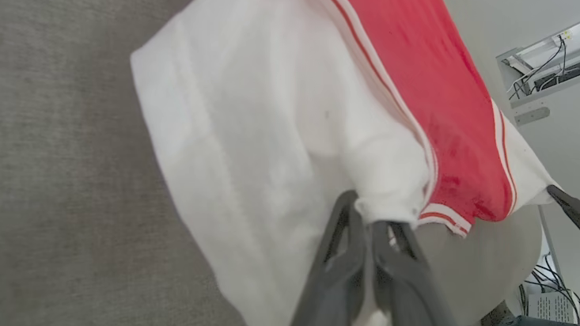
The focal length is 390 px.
the spot at (164,289) depth:
17 cm.
the spot at (128,133) depth:
17 cm.
the spot at (72,257) depth:
15 cm.
the spot at (184,255) depth:
17 cm.
the spot at (53,5) depth:
16 cm.
the spot at (11,272) depth:
14 cm.
